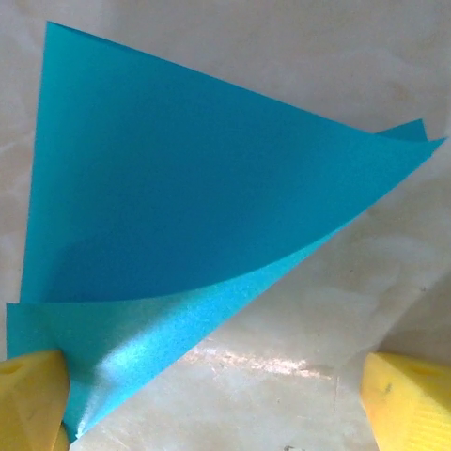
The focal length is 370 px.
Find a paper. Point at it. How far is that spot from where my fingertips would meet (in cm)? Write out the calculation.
Where the fingertips would meet: pixel (218, 369), depth ≈ 9.3 cm
Paper: pixel (189, 208), depth ≈ 9.7 cm
Forward = object depth - fingertip depth = 9.7 - 9.3 = 0.4 cm
Right of the fingertips ≈ -0.8 cm
Down from the fingertips ≈ -4.1 cm
Straight-line distance = √(forward² + right² + down²) = √(0.4² + (-0.8)² + (-4.1)²) = 4.2 cm
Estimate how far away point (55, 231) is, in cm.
11.7
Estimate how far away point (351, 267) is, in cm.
8.9
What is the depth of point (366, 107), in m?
0.081
